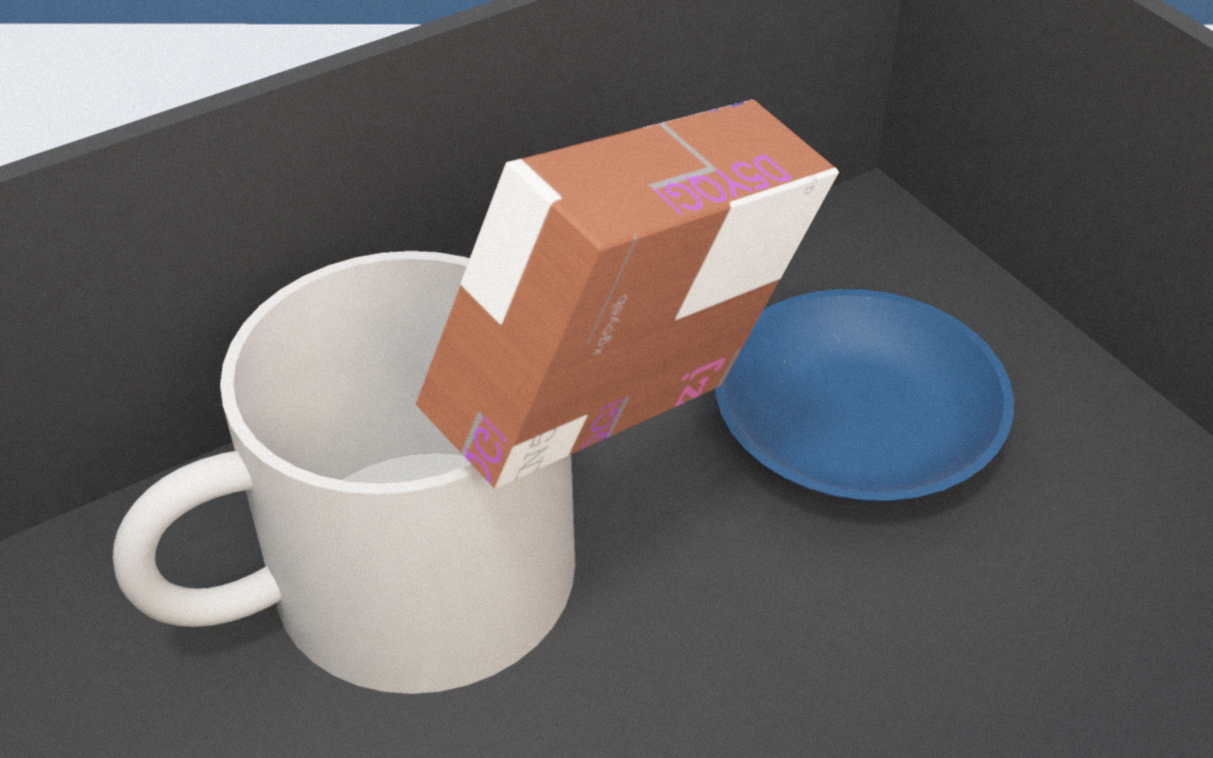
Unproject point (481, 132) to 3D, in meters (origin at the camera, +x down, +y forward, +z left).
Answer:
(-0.073, 0.458, 0.037)

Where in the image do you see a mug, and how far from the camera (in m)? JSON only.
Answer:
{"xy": [357, 548], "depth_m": 0.371}

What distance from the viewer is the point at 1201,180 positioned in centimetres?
44.1

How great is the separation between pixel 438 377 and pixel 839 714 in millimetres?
146

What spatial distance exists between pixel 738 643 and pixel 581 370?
0.409 ft

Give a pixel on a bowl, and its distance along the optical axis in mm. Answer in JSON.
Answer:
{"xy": [867, 396], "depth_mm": 485}

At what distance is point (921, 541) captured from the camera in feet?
1.474

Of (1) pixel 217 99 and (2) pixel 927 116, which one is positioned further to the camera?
(2) pixel 927 116

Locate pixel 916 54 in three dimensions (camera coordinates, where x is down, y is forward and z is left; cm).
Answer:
(-11.1, 52.9, -10.6)

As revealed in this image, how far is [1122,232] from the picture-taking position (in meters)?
0.477

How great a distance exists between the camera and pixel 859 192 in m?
0.564

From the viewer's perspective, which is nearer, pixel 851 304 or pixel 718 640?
pixel 718 640

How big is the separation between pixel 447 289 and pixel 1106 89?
204 millimetres

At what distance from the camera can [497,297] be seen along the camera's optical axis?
0.325 metres

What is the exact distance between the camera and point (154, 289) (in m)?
0.428

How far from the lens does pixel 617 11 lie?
45.8 cm

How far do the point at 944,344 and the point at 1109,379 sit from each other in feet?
0.182

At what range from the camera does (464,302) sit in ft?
1.093

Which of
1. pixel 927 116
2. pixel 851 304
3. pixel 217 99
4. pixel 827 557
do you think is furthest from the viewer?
pixel 927 116
